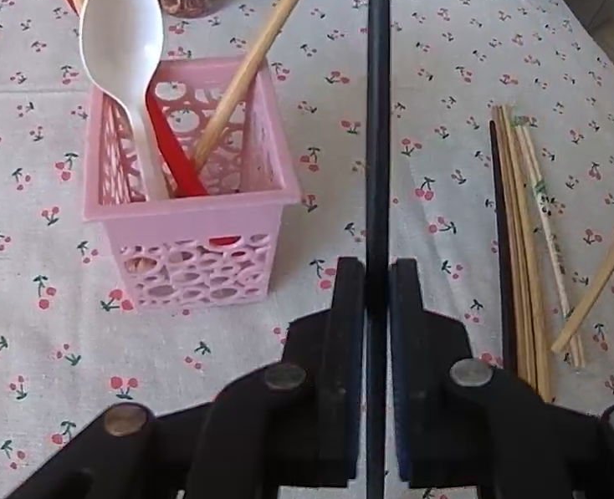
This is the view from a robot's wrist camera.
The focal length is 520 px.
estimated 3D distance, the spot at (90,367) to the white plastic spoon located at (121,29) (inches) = 6.1
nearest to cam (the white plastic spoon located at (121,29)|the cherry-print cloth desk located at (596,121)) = white plastic spoon
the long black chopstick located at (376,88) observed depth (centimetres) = 13.2
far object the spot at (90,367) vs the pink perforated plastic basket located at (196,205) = spot at (90,367)
